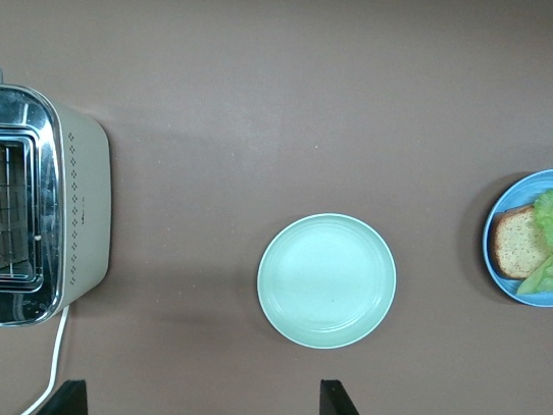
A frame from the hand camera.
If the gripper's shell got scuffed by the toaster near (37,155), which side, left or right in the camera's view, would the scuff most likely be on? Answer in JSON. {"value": "left"}
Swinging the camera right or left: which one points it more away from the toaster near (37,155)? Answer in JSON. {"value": "right"}
